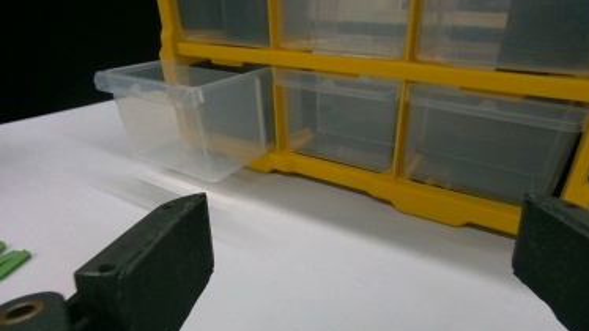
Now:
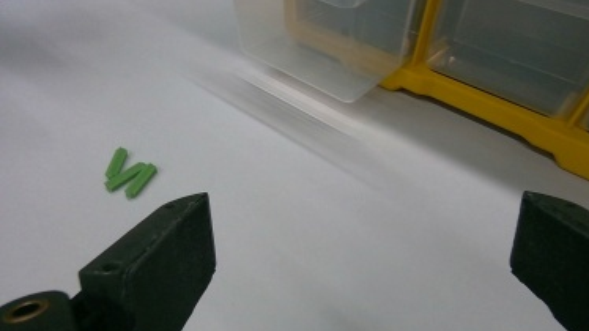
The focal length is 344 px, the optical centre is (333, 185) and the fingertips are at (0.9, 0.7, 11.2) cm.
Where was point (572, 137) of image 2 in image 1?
[398, 185]
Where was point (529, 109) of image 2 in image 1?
[365, 169]
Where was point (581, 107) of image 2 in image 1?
[394, 161]
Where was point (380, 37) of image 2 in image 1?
[239, 130]
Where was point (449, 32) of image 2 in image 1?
[312, 124]
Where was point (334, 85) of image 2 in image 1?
[202, 170]
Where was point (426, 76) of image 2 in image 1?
[288, 157]
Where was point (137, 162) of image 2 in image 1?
[11, 251]
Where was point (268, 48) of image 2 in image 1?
[162, 152]
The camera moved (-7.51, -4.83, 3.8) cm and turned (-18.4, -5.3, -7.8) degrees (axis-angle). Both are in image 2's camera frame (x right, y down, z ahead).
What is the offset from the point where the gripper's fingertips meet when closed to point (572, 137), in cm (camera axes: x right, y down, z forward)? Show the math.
Match in image 1: (398, 185)
Lens distortion: small
With the camera's turn undone = (398, 185) rotated by (18.4, 5.3, 7.8) degrees = (443, 82)
Disparity in x = 443 − 572 = -129 px
Pixels from centre = 443 − 333 = 110 px
Depth = (focal length × move right − pixels from centre × move ahead) ÷ disparity = (344 × (-7.51) − 110 × 3.8) ÷ (-129) = (-2583.44 − 418) ÷ (-129) = -3001.44 ÷ (-129) = 23.3 cm
Right of the camera ≈ 16.4 cm
Down from the camera ≈ -3.3 cm
Offset = (right, down, depth) − fingertips = (16.4, -3.3, 23.3) − (0.9, 0.7, 11.2) = (15.5, -4.0, 12.1) cm
Between the fingers? no
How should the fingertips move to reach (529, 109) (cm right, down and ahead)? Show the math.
Match in image 1: (365, 169)
Lens distortion: small
With the camera's turn undone = (365, 169) rotated by (18.4, 5.3, 7.8) degrees = (411, 59)
Disparity in x = 411 − 529 = -118 px
Pixels from centre = 411 − 333 = 78 px
Depth = (focal length × move right − pixels from centre × move ahead) ÷ disparity = (344 × (-7.51) − 78 × 3.8) ÷ (-118) = (-2583.44 − 296.4) ÷ (-118) = -2879.84 ÷ (-118) = 24.4 cm
Right of the camera ≈ 14.1 cm
Down from the camera ≈ -5.5 cm
Offset = (right, down, depth) − fingertips = (14.1, -5.5, 24.4) − (0.9, 0.7, 11.2) = (13.2, -6.2, 13.2) cm
Between the fingers? no
